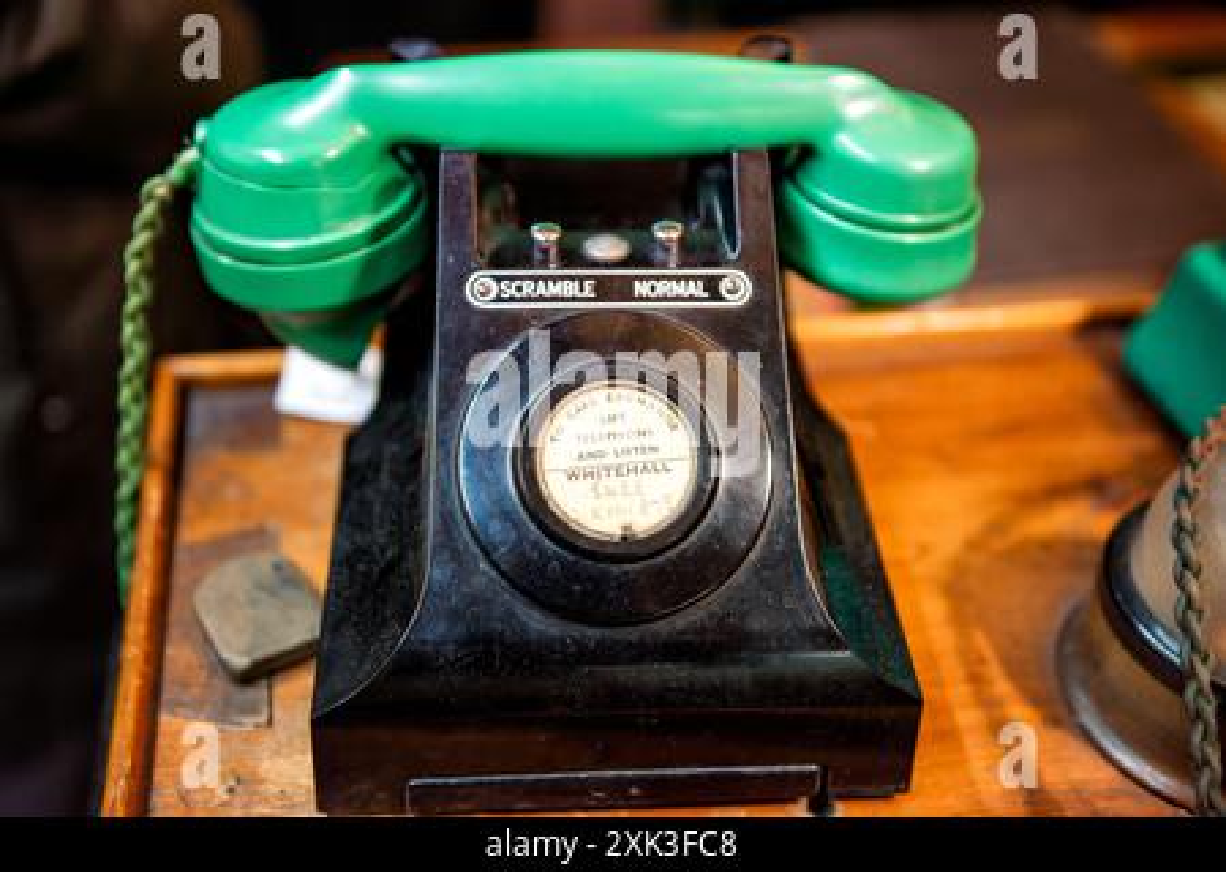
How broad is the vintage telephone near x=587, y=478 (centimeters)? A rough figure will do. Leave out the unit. 21
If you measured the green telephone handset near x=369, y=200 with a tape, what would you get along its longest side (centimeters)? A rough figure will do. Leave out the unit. 25
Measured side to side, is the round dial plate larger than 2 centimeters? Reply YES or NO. YES
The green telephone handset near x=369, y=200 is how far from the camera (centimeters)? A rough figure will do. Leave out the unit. 62
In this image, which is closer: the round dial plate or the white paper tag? round dial plate
